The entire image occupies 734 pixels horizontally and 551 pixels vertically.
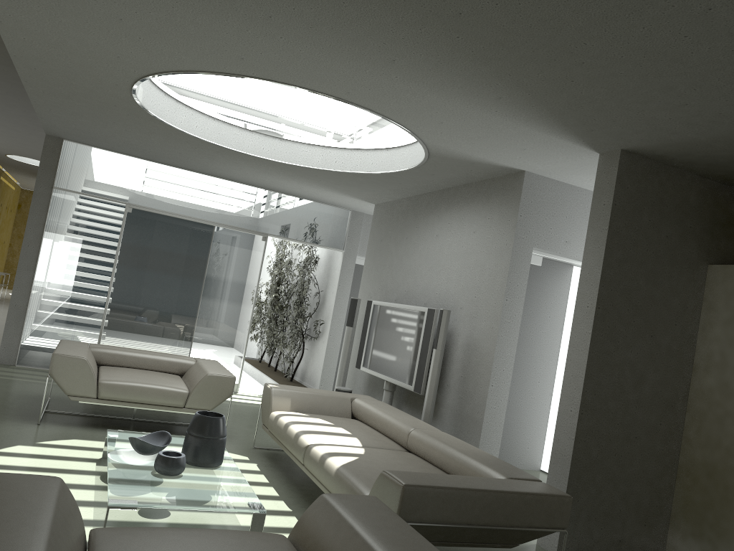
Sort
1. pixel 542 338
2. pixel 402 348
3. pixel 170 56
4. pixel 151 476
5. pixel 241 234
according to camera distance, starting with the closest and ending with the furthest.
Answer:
pixel 151 476 < pixel 170 56 < pixel 542 338 < pixel 402 348 < pixel 241 234

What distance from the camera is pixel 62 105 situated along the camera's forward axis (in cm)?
588

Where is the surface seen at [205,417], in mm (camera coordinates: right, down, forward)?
(-1011, 885, 3974)

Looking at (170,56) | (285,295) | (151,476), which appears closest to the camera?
(151,476)

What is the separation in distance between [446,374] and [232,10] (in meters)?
3.65

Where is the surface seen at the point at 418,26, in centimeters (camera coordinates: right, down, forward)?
(25, -118, 301)

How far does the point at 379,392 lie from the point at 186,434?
323 centimetres

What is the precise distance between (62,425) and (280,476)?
186cm

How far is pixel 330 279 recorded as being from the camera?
9.18 meters

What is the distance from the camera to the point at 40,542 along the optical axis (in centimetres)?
168

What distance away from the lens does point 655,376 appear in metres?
4.40

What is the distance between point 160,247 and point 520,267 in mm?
4678

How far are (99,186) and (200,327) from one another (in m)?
2.09

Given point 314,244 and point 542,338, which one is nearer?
point 542,338

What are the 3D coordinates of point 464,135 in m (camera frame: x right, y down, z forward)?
(0.70, -1.01, 4.57)

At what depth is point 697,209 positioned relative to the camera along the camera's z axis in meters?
4.52

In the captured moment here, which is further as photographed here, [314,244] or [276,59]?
[314,244]

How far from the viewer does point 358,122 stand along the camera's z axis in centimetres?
566

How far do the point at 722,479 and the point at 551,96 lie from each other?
8.98ft

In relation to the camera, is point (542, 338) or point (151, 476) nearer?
point (151, 476)

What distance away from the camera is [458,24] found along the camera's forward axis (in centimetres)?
292

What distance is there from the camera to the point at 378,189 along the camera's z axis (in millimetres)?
7122

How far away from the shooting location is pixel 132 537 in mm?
2180
